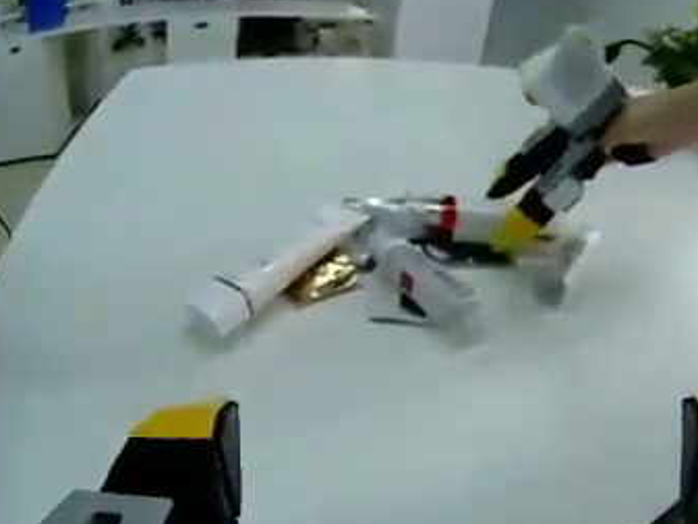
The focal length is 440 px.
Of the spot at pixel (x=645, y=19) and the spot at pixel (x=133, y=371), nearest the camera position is the spot at pixel (x=133, y=371).
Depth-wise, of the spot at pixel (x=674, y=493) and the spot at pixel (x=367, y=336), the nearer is the spot at pixel (x=674, y=493).
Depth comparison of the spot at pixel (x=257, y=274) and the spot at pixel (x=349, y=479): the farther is the spot at pixel (x=257, y=274).
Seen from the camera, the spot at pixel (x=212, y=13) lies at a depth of 206 cm.
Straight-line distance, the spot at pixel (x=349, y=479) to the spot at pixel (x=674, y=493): 21 cm.
